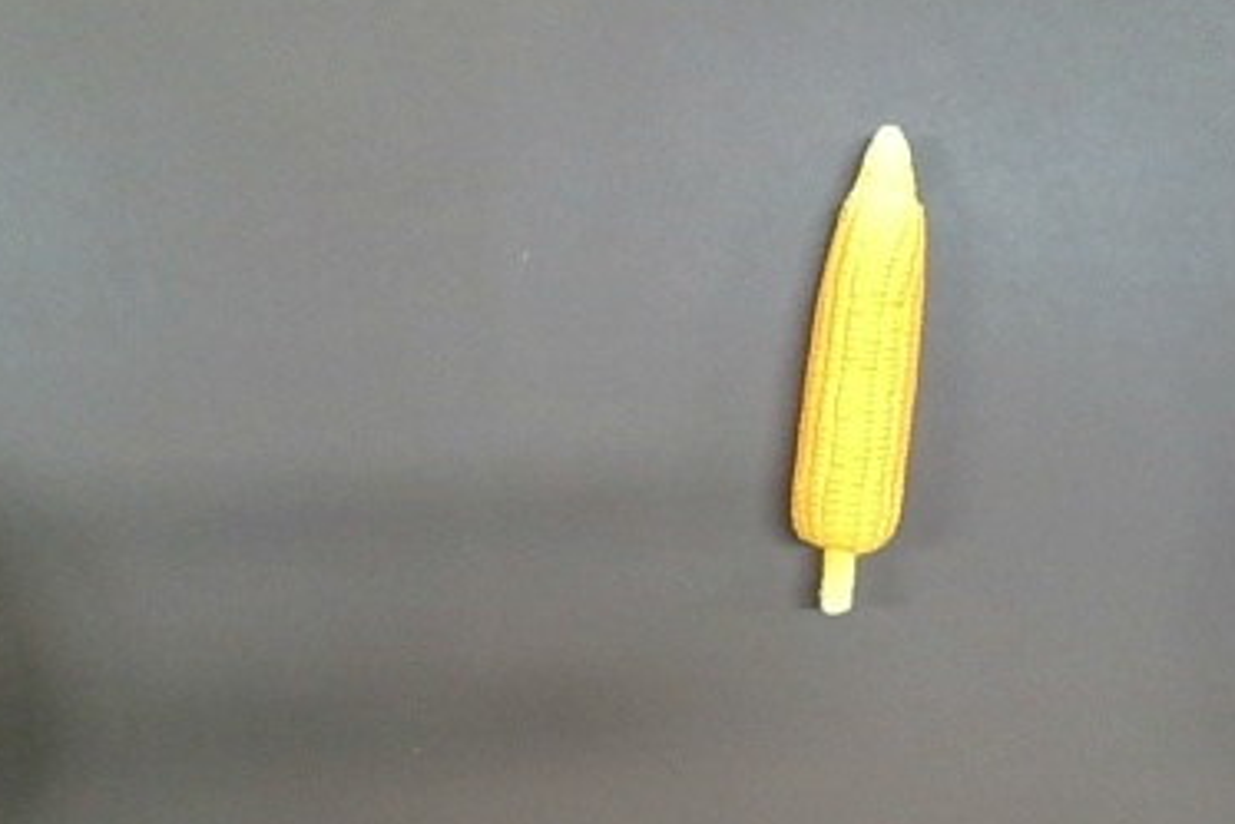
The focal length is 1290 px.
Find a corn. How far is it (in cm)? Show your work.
Location: (869, 306)
Edge pixels: (833, 614), (890, 127)
Apparent span = √((890 − 833)² + (614 − 127)²) = 490 px
Actual span ≈ 21.6 cm
Distance from the camera = focal length × actual span ÷ apparent span = 1290 × 21.6 ÷ 490 = 56.9 cm
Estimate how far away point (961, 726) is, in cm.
61.7
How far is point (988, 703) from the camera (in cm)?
61.4
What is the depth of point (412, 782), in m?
0.628
